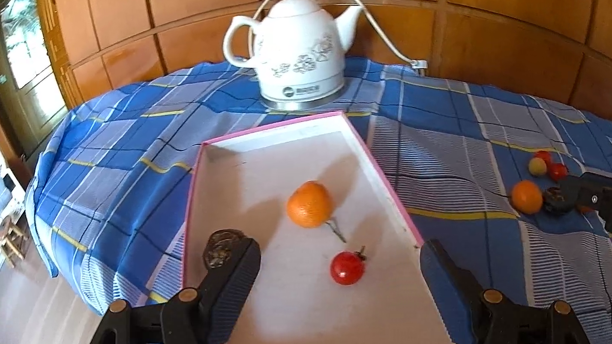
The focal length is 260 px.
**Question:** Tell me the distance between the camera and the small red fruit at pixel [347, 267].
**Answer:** 7.1 inches

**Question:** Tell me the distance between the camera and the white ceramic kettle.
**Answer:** 13.5 inches

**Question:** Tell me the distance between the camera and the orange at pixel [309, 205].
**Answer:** 8.4 inches

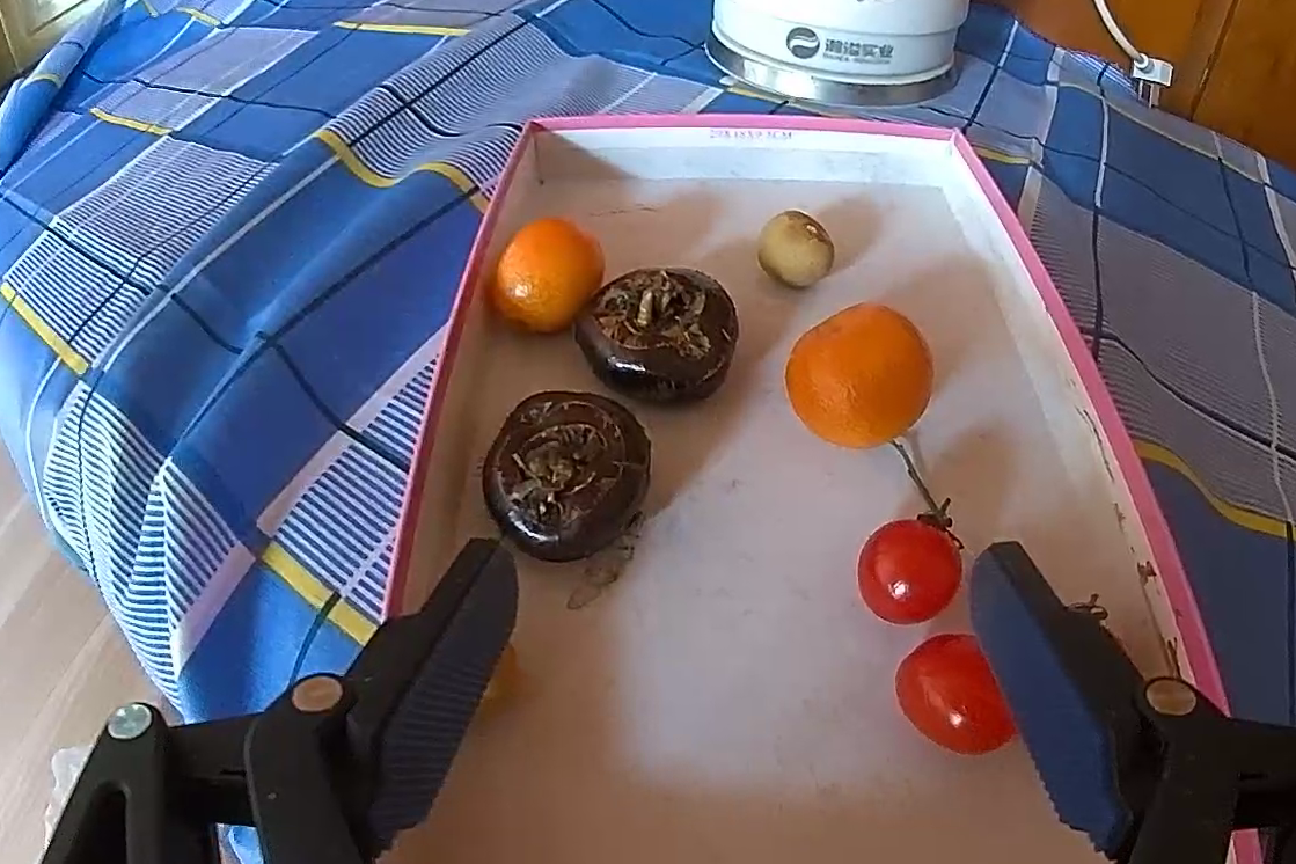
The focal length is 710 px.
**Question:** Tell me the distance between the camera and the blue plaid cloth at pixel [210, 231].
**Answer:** 9.3 inches

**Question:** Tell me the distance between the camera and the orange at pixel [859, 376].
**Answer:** 7.2 inches

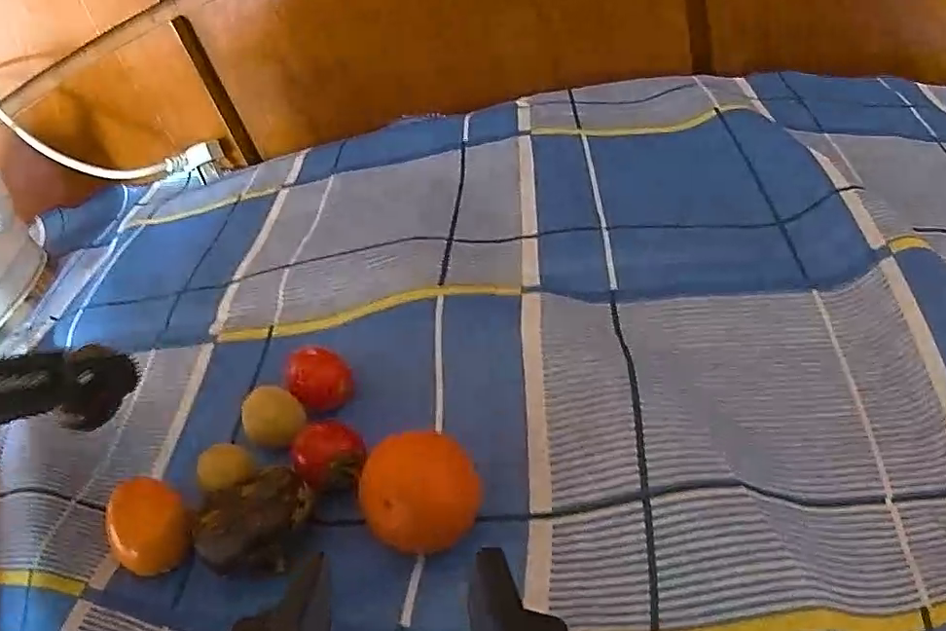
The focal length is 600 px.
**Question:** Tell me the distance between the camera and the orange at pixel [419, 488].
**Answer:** 7.0 inches

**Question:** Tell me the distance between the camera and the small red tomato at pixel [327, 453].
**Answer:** 8.3 inches

